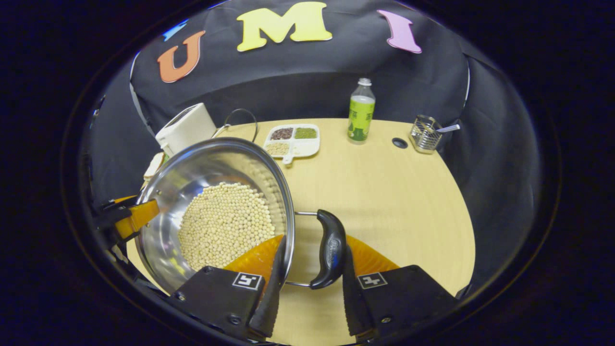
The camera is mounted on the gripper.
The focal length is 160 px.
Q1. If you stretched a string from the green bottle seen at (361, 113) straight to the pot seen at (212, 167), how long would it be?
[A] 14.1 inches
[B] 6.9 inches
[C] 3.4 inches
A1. A

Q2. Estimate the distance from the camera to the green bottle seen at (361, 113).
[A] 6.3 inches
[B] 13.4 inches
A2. B

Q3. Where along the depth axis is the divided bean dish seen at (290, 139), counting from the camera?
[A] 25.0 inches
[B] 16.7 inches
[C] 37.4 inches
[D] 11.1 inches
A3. B

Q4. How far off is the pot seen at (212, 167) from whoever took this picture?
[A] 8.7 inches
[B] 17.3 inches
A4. A

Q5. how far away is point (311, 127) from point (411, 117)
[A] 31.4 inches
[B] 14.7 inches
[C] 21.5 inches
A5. C

